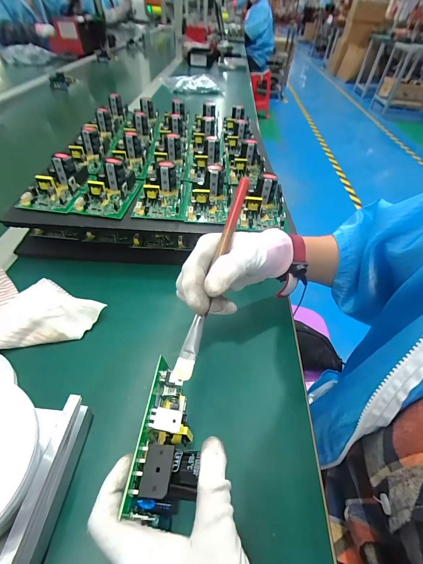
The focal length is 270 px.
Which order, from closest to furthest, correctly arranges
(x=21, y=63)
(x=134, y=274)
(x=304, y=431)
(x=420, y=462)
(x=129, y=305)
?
(x=420, y=462) < (x=304, y=431) < (x=129, y=305) < (x=134, y=274) < (x=21, y=63)

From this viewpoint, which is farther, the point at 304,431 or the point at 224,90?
the point at 224,90

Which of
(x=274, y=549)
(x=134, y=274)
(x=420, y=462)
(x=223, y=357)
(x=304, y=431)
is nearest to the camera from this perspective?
(x=420, y=462)

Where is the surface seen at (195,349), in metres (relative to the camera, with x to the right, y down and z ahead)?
(-0.013, 0.056, 0.224)

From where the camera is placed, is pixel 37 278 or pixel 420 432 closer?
pixel 420 432

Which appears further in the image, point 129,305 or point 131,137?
point 131,137

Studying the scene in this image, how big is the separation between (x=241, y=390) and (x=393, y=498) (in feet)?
0.48

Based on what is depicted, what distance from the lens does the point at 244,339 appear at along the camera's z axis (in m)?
0.34

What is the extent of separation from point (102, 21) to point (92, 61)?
20.15 inches

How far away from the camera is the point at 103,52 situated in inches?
54.63

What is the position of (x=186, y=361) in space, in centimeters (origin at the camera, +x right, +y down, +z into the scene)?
(-2.0, 6.5, 22.3)

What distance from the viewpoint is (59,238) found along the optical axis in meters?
0.42

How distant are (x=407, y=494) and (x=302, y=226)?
7.494 ft

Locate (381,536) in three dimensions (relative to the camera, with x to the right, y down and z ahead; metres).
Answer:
(0.135, 0.202, 0.218)

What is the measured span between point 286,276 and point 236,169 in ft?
0.85

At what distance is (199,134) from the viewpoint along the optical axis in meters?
0.56

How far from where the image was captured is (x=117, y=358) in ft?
1.02

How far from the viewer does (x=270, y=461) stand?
24.9 centimetres

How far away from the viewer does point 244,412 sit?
0.906 feet

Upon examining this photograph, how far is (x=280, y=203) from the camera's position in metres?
0.39

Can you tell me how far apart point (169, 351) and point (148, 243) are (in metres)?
0.18

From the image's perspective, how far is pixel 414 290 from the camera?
0.25m

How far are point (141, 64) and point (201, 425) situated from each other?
99.60 inches
